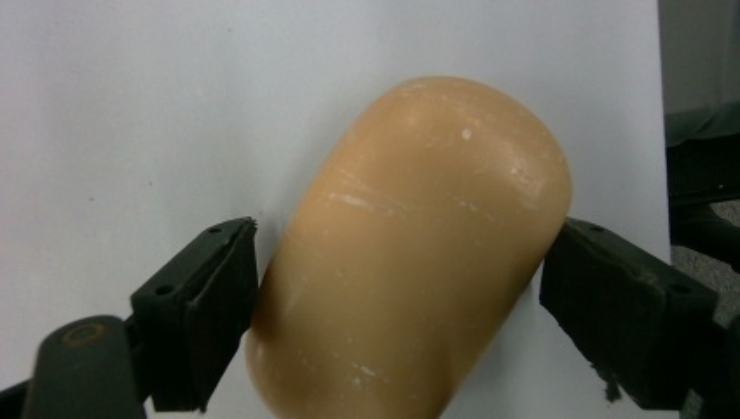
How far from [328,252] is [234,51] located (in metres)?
0.059

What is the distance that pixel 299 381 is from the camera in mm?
88

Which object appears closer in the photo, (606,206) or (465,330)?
(465,330)

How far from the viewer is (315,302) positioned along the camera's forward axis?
0.280 feet

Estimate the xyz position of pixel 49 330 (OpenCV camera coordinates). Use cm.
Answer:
(-9.1, 3.5, 10.7)

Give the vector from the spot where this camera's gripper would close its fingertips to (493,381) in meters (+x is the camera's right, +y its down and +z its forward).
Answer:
(0.028, 0.044, 0.000)

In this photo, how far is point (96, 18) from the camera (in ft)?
0.316

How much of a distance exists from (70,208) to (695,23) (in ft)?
0.859

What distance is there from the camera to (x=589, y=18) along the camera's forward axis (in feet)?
0.329

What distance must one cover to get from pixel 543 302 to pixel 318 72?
0.081m

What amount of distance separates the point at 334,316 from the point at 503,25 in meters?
0.086

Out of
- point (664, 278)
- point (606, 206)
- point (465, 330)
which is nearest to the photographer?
point (664, 278)

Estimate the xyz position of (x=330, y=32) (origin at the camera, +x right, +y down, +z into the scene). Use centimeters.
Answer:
(-1.0, -4.6, 9.9)

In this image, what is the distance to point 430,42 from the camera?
0.327 ft

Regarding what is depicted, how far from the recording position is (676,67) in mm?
182

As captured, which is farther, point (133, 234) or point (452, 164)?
point (133, 234)

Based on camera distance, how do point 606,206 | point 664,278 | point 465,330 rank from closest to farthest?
point 664,278 → point 465,330 → point 606,206

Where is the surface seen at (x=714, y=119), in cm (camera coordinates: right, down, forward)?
(17.8, -4.7, 19.4)

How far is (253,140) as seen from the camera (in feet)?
0.334

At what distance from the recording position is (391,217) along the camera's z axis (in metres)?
0.083

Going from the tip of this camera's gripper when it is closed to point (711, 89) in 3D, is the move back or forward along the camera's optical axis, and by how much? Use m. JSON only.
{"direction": "forward", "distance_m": 0.071}

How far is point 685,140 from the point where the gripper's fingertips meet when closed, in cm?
21.0

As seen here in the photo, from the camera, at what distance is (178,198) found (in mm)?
103

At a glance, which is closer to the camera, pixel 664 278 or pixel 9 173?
pixel 664 278

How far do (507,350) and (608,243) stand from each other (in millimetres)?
51

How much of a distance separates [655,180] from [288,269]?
0.104 m

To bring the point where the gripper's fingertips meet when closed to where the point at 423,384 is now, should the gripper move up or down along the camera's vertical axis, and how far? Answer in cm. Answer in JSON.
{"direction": "down", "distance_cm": 3.3}
